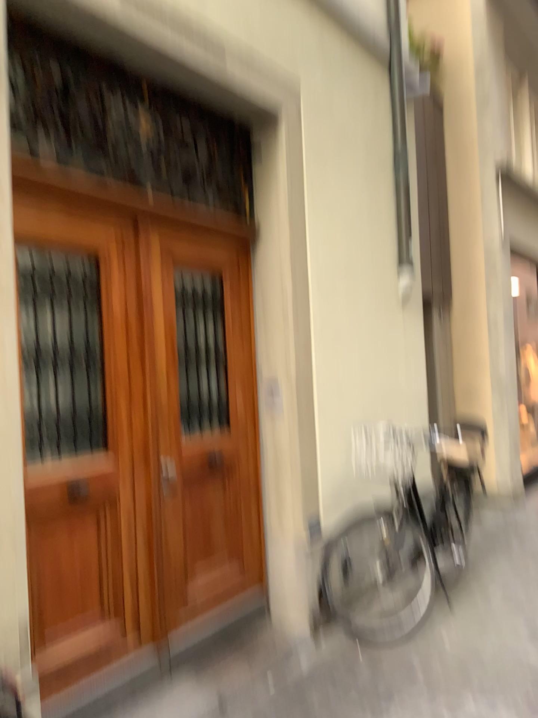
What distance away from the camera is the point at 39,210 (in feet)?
7.56

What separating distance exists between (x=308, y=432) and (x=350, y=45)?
2.60 meters

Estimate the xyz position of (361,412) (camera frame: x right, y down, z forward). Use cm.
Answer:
(60, 36, 395)

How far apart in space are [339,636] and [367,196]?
9.00 feet

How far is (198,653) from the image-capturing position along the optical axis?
9.43 ft

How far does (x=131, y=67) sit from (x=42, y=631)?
98.2 inches

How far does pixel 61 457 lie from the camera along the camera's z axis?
2.42m

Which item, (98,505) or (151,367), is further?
(151,367)

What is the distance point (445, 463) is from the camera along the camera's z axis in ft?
13.4

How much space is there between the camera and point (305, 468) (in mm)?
3369

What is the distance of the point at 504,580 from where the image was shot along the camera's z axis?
3.96 metres

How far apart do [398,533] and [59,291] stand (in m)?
2.55

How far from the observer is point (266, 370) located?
3312 millimetres

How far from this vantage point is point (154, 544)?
274 centimetres

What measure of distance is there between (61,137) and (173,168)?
61 cm

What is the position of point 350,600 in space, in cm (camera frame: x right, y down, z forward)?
(44, 134, 330)

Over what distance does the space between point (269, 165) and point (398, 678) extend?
2.64 metres

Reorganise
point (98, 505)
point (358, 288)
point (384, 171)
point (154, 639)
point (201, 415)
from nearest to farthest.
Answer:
point (98, 505) < point (154, 639) < point (201, 415) < point (358, 288) < point (384, 171)

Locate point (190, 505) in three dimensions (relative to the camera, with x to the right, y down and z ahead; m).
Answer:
(-0.40, 0.75, 3.04)

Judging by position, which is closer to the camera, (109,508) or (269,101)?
(109,508)

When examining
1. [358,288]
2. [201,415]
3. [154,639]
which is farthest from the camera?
[358,288]

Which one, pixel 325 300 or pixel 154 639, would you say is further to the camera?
pixel 325 300

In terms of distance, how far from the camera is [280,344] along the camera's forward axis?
3311 mm
